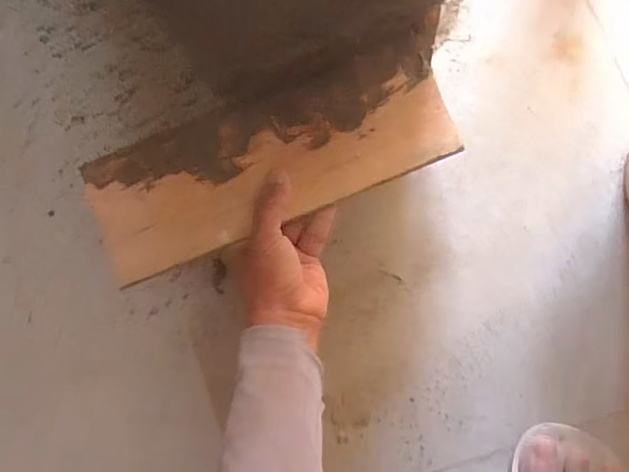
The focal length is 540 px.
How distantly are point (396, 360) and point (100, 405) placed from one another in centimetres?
29.3

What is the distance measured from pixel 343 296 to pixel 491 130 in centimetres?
20.3

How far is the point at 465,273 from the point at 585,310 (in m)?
0.107

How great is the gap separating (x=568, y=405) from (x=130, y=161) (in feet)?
1.381

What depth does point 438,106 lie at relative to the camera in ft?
1.304

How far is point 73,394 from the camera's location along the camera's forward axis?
52.7 centimetres

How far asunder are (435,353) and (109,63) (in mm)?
436

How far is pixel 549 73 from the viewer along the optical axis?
1.612 ft

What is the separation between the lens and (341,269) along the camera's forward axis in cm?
50.3

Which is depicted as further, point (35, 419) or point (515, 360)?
point (35, 419)

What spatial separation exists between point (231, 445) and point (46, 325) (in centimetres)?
30.6

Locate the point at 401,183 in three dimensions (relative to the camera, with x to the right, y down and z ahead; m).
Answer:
(0.080, -0.048, 0.500)

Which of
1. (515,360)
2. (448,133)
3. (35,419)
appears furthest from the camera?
(35,419)

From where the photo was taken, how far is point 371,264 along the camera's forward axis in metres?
0.502

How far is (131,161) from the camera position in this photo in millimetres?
425

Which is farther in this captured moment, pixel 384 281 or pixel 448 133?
pixel 384 281

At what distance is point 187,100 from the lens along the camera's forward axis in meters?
0.549

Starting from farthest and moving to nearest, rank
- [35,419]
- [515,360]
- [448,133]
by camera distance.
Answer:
[35,419] → [515,360] → [448,133]

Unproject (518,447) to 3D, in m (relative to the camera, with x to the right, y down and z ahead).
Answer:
(0.174, 0.181, 0.458)

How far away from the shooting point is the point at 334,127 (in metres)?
0.410

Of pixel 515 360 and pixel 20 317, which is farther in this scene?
pixel 20 317

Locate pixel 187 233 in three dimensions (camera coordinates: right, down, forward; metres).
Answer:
(-0.098, -0.002, 0.416)

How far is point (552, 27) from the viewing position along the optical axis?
0.496 metres
